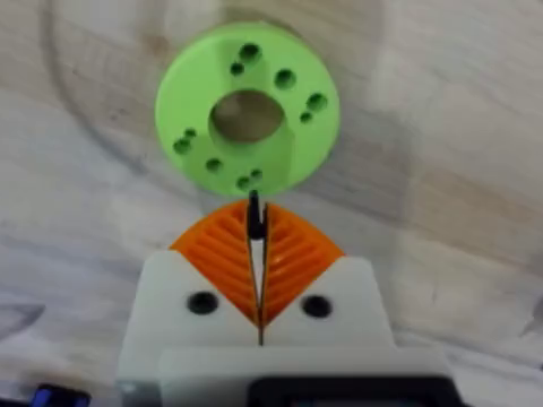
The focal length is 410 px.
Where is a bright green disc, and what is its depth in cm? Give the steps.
Location: (248, 57)
Edge pixels: (156, 109), (338, 109)
Apparent span = 338 - 156 = 182 px
Actual span ≈ 8.6 cm
Distance from the camera = focal length · actual span / apparent span = 410 · 8.6 / 182 = 19.4 cm
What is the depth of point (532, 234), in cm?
27.0
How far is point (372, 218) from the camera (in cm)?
26.1
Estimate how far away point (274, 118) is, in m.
0.216
